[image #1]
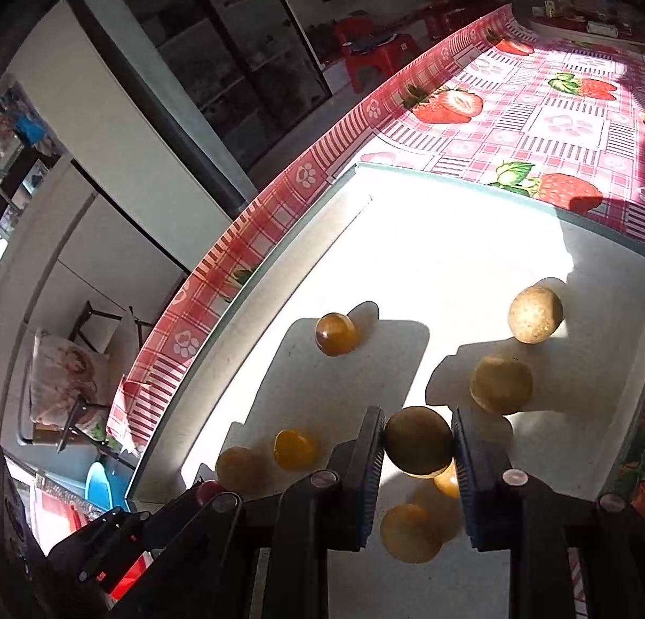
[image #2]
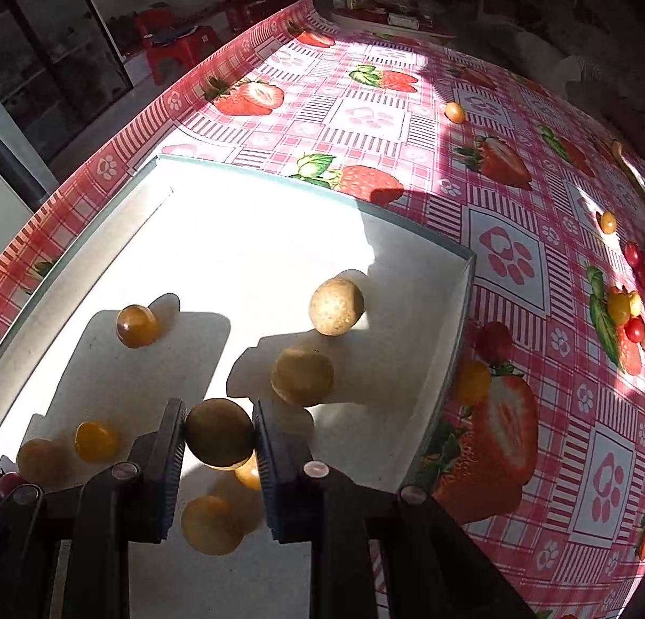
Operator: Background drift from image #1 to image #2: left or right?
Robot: Left
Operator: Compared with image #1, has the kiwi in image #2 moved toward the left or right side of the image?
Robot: Left
